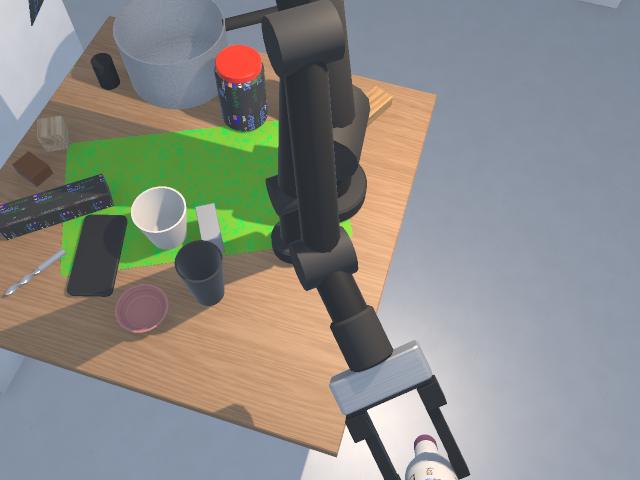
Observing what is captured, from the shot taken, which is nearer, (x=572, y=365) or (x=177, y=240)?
(x=177, y=240)

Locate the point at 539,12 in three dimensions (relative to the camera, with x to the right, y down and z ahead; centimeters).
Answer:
(80.7, -83.6, 215.0)

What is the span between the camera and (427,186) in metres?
1.762

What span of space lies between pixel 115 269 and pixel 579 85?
1.692 metres

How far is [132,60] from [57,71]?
1.258 feet

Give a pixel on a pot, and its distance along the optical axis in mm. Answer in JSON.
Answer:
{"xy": [175, 42], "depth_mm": 1188}

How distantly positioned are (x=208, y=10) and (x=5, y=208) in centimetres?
51.7

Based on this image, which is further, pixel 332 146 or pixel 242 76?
pixel 242 76

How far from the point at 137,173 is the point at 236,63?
261mm

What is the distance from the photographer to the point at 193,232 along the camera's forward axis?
97.9 centimetres

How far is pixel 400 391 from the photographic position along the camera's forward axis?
63.7cm

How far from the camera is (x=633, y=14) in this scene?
215.6cm

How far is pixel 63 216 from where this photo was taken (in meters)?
0.970

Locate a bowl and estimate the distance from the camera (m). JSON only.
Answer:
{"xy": [141, 308], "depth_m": 0.907}

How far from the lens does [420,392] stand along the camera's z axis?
63.5cm

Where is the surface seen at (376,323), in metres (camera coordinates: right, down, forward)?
(0.062, 0.091, 0.638)

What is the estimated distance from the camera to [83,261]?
0.939m

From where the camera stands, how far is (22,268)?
0.940 meters

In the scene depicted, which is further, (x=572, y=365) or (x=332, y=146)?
(x=572, y=365)
